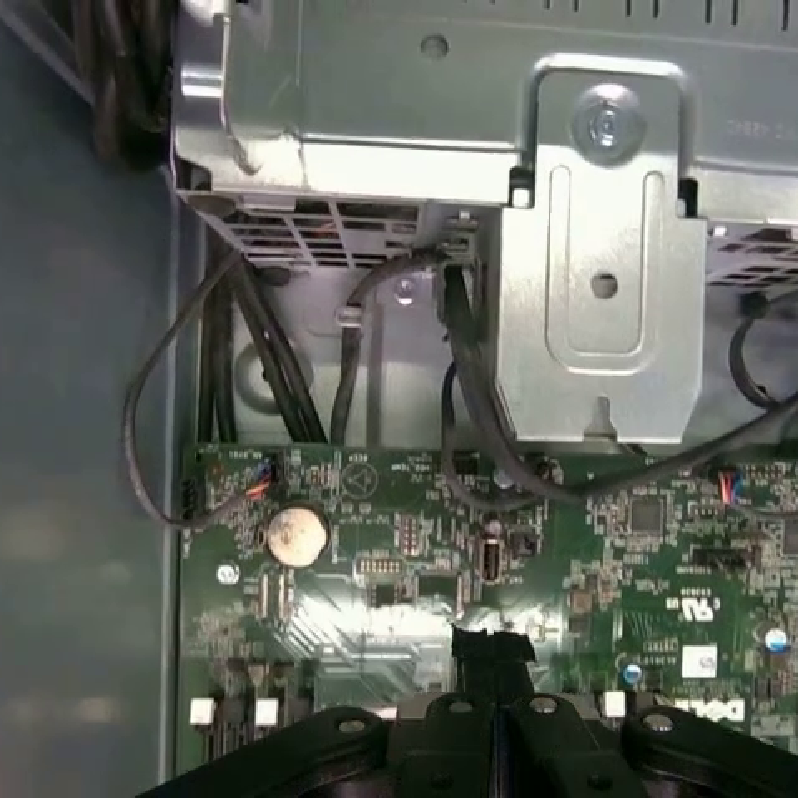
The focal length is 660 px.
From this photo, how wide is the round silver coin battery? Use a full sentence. The true width of the round silver coin battery is 20 mm.
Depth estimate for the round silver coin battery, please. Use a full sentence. The distance from the camera to the round silver coin battery is 222 mm.
